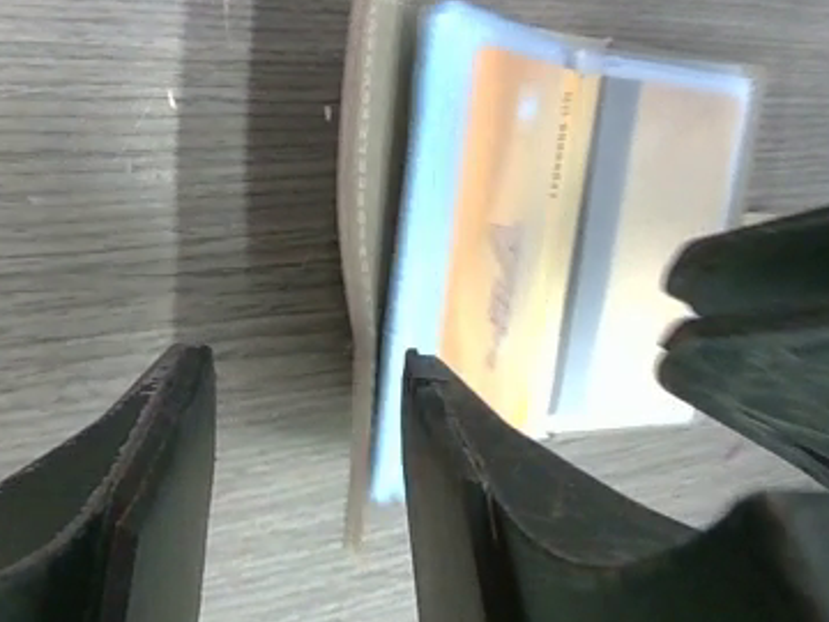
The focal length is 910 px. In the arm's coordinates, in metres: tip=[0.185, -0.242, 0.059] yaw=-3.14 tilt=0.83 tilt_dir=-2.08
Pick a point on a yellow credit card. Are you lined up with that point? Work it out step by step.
Yellow credit card: at (533, 107)
Spot straight below the gripper: (203, 320)
Offset right in the image ≈ 0.065 m
Offset up in the image ≈ 0.044 m
Image right, in the arm's axes = (cos(yaw), sin(yaw)) = (cos(-3.14), sin(-3.14)) = (-1.000, -0.002)
Image up, in the arm's axes = (-sin(yaw), cos(yaw)) = (0.002, -1.000)
Move = offset right * image right + offset up * image up = 0.065 * (-1.000, -0.002) + 0.044 * (0.002, -1.000) = (-0.065, -0.044) m
Goal = tip + move = (0.185, -0.242) + (-0.065, -0.044) = (0.120, -0.286) m
Length of the move = sqrt((-0.065)^2 + (-0.044)^2) = 0.078 m
Lined up (within 0.02 m)? 0.078 >= 0.02, so no
